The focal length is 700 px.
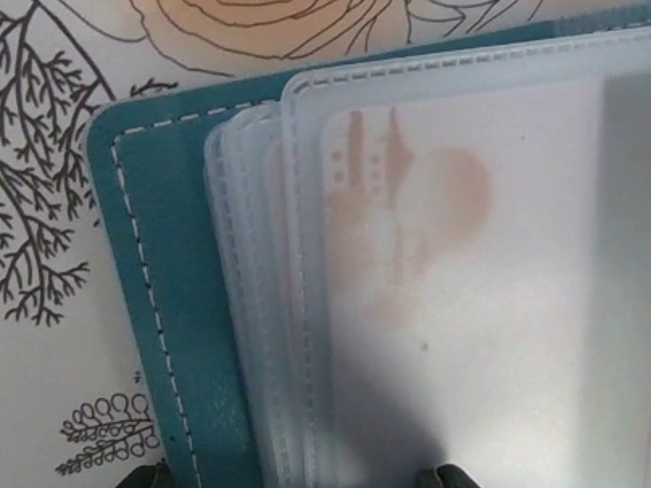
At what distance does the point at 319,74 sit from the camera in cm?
8.4

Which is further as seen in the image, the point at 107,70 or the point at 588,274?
the point at 588,274

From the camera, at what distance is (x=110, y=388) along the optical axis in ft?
0.293

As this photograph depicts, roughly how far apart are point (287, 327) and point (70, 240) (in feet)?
0.096

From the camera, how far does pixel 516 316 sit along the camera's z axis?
0.099 metres

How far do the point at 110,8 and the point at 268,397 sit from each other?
0.170 feet

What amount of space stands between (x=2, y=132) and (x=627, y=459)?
4.07 inches

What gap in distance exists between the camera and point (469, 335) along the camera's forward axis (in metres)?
0.098

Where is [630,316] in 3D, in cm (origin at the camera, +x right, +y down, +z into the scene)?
(4.5, 1.1, 10.5)

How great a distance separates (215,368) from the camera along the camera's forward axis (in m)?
0.090

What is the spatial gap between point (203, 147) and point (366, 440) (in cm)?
4.6

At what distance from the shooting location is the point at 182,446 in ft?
0.303

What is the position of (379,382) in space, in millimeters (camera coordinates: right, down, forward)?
(7, 19, 96)

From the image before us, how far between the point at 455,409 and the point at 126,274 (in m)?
0.050

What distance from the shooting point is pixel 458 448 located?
102 mm

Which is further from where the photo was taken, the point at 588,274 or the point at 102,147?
the point at 588,274

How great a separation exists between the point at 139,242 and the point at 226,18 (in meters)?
0.029

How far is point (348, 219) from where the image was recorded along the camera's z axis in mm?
89

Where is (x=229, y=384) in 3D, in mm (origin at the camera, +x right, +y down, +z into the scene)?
(-13, 18, 91)

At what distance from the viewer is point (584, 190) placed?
0.319 feet
